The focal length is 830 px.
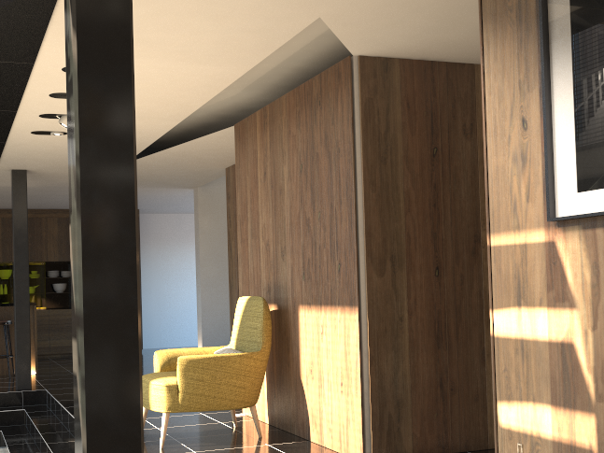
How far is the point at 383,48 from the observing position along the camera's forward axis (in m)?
5.48

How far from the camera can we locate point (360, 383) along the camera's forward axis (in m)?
5.45

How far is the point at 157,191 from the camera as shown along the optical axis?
1270 cm

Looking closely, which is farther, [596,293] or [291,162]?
[291,162]

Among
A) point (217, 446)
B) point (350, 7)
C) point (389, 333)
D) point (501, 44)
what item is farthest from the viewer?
point (217, 446)

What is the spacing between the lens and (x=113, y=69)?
242cm

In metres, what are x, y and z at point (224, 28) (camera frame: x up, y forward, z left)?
(1.16, 4.89, 0.46)

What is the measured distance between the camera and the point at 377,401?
5475 mm

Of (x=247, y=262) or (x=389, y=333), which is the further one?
(x=247, y=262)

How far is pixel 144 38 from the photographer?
5.01 m

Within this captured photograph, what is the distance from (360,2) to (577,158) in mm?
2084

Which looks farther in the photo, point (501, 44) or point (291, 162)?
point (291, 162)

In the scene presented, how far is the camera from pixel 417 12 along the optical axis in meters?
4.80

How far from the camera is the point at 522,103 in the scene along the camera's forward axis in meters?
3.14

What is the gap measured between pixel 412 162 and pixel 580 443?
3106mm

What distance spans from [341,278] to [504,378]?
8.39 ft

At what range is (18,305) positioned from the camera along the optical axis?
9.82 metres

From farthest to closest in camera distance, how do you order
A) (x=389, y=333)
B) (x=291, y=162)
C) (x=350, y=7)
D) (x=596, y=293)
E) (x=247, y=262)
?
1. (x=247, y=262)
2. (x=291, y=162)
3. (x=389, y=333)
4. (x=350, y=7)
5. (x=596, y=293)

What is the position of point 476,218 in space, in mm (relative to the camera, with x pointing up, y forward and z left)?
(55, 5889, -1210)

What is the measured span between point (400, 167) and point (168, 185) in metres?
6.91

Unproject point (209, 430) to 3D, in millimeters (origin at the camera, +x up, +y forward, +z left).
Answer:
(-1683, 6739, 762)

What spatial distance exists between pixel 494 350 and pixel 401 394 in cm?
235

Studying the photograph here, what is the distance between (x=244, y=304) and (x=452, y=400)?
192 centimetres
